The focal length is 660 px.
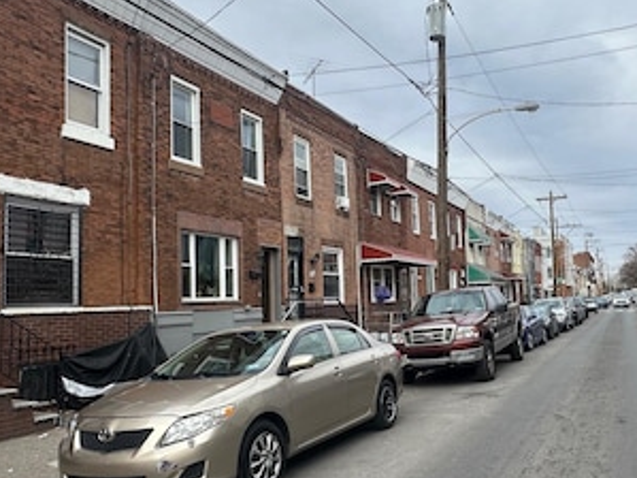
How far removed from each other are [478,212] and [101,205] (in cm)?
3172

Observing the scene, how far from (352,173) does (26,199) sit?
12418 millimetres

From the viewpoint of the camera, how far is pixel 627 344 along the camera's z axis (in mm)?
19690

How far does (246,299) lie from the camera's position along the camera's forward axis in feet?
51.9

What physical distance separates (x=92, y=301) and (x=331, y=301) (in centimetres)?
896

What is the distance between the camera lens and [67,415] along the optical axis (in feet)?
32.2

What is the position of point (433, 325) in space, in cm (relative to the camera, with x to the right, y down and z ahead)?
(222, 165, 1241)

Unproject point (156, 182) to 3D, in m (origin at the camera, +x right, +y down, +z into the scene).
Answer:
(-3.10, -1.09, 13.37)

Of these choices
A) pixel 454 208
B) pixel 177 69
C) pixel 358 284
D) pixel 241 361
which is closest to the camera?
pixel 241 361

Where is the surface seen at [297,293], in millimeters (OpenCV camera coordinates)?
(-510, 1484, 18024)

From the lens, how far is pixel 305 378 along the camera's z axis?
6.76 meters

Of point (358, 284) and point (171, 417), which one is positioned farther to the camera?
point (358, 284)

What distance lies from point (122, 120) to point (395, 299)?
14231 mm

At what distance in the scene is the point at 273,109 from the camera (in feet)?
57.7

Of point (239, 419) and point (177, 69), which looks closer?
point (239, 419)

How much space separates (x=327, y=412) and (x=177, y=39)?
987cm

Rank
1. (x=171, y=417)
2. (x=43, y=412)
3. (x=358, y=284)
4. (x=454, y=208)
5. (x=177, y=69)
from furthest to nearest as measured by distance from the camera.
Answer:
(x=454, y=208) → (x=358, y=284) → (x=177, y=69) → (x=43, y=412) → (x=171, y=417)

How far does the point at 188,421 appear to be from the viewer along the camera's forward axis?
5434 millimetres

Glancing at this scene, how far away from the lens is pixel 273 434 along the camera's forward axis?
20.1 ft

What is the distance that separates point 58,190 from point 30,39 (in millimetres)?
2433

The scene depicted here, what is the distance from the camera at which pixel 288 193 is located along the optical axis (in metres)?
18.0

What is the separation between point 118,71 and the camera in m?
12.9
